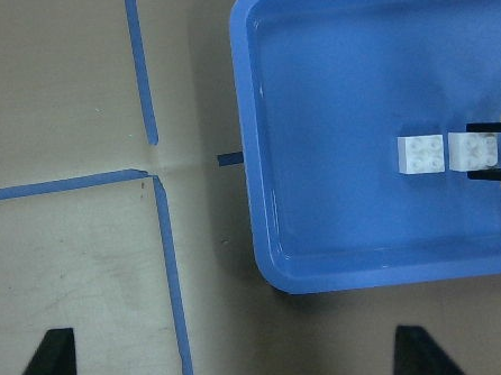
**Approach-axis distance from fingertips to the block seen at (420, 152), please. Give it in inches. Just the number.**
11.2

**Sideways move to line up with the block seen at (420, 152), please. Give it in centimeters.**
17.8 to the right

